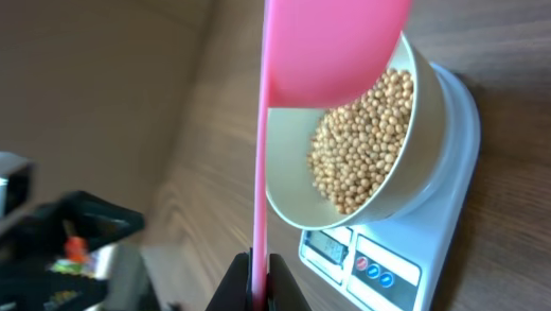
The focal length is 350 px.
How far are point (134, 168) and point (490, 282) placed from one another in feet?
3.10

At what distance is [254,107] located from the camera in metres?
0.59

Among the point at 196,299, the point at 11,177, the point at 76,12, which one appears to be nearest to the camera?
the point at 11,177

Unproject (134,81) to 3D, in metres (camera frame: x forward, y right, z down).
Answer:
(0.940, -0.397, -0.209)

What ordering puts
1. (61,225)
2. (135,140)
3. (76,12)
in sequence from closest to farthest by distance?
(61,225) < (76,12) < (135,140)

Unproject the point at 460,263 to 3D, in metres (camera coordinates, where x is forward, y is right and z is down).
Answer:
(0.257, 0.134, 0.078)

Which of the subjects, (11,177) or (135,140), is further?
(135,140)

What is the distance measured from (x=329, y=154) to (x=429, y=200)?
87 mm

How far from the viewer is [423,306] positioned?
0.26 meters

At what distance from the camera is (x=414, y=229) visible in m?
0.27

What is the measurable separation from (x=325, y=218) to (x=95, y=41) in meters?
0.86

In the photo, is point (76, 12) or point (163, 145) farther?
point (163, 145)

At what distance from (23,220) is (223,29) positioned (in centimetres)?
67.4

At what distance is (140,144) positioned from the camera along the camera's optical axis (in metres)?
0.99

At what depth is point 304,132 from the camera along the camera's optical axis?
0.34 m

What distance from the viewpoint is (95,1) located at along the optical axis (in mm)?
854

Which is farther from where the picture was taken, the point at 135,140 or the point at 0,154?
the point at 135,140

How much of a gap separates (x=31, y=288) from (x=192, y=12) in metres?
0.90

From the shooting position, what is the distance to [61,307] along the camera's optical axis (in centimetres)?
24.1

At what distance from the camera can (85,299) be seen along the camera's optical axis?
0.796 ft

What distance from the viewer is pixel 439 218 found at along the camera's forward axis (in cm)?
25.4

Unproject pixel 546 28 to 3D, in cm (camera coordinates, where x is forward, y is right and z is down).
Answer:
(24.3, 18.8, -8.9)

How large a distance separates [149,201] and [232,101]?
1.730 feet
